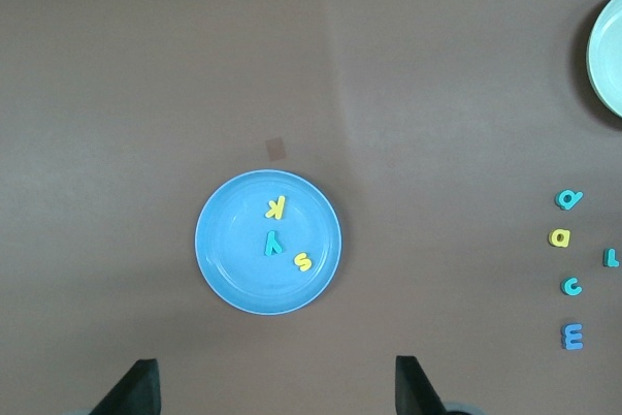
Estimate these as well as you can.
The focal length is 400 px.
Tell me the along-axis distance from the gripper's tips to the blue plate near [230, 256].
about 395 mm

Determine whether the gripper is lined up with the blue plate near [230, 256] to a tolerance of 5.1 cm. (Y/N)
N

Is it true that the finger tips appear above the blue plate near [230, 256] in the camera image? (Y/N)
N

